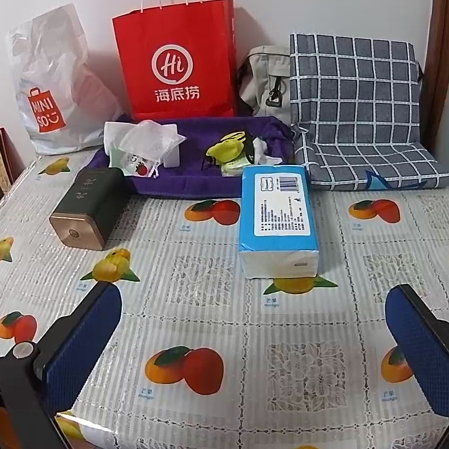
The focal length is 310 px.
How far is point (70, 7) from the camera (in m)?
0.46
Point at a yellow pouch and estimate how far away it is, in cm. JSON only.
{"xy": [229, 150], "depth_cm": 50.5}
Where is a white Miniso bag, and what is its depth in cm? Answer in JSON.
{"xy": [51, 90], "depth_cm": 50.0}
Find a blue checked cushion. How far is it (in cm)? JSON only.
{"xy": [354, 115], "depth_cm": 56.1}
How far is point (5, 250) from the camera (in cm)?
40.4
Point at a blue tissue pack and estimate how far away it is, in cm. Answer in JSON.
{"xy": [279, 221], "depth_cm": 36.5}
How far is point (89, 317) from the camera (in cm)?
8.2
